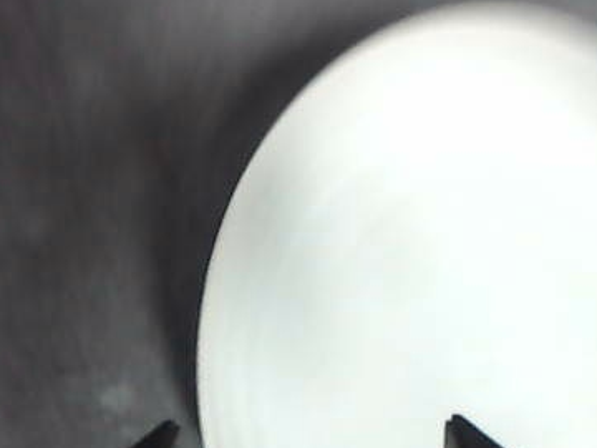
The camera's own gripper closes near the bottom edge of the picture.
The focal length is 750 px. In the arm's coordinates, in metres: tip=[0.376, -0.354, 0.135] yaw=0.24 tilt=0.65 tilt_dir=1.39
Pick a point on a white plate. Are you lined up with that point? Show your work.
White plate: pixel (493, 224)
Where the gripper would land if lowered vertically: (229, 438)
Offset right in the image ≈ 0.092 m
Offset up in the image ≈ 0.070 m
Image right, in the arm's axes = (cos(yaw), sin(yaw)) = (cos(0.24), sin(0.24)) = (0.971, 0.238)
Image up, in the arm's axes = (-sin(yaw), cos(yaw)) = (-0.238, 0.971)
Move = offset right × image right + offset up × image up = 0.092 × (0.971, 0.238) + 0.070 × (-0.238, 0.971) = (0.073, 0.090) m
Target = tip + move = (0.376, -0.354) + (0.073, 0.090) = (0.449, -0.264) m
Distance to move = √(0.073² + 0.090²) = 0.116 m
Lined up (within 0.02 m)? 0.116 ≥ 0.02, so no
